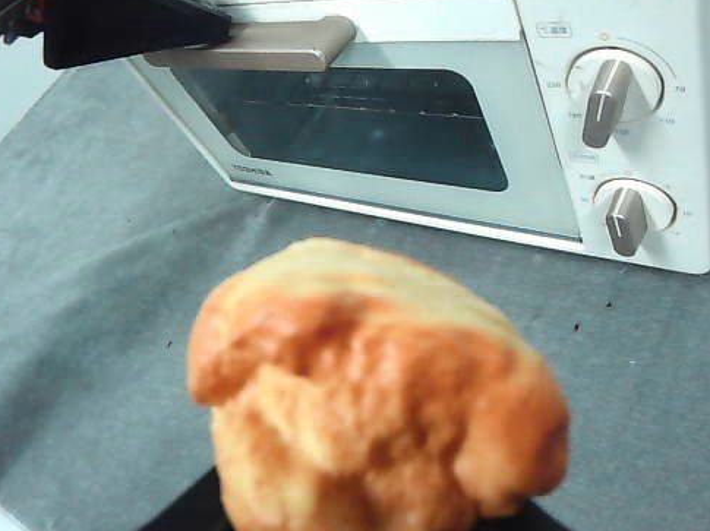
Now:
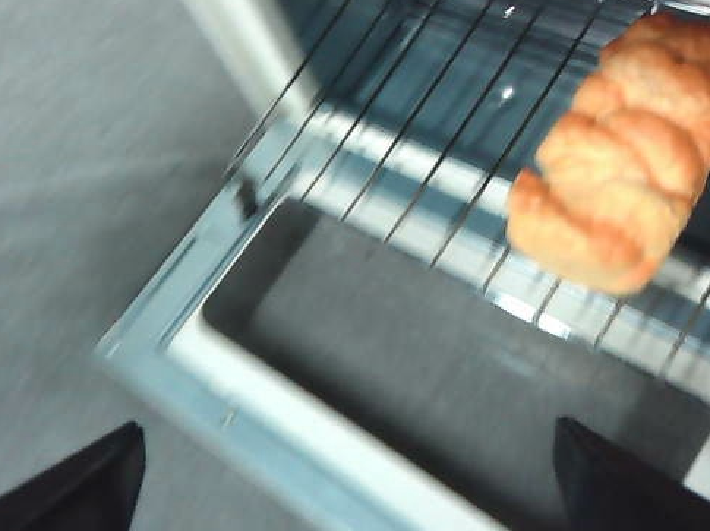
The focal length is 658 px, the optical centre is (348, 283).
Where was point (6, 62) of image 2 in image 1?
[64, 195]
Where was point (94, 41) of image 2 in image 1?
[122, 169]
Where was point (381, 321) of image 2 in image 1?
hidden
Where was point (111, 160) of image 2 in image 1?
[132, 238]
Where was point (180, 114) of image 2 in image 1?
[177, 200]
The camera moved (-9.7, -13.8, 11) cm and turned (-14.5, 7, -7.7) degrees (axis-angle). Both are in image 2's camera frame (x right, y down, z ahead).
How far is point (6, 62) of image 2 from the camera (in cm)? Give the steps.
Same point in image 1: (64, 195)
Lens distortion: small
With the camera's turn undone = (64, 195) rotated by (14.5, -7, 7.7) degrees = (-37, -47)
Parallax in y = -47 − 62 = -109 px
Pixels from centre = -47 − 283 = -330 px
Depth = (focal length × move down − pixels from centre × move ahead) / parallax = (658 × (-13.8) − (-330) × 11) / (-109) = (-9080.4 − (-3630)) / (-109) = -5450.4 / (-109) = 50.0 cm
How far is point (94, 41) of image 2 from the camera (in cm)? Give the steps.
Same point in image 1: (122, 169)
Lens distortion: small
With the camera's turn undone = (122, 169) rotated by (14.5, -7, 7.7) degrees = (34, -67)
Parallax in y = -67 − 41 = -108 px
Pixels from centre = -67 − 283 = -350 px
Depth = (focal length × move down − pixels from centre × move ahead) / parallax = (658 × (-13.8) − (-350) × 11) / (-108) = (-9080.4 − (-3850)) / (-108) = -5230.4 / (-108) = 48.4 cm
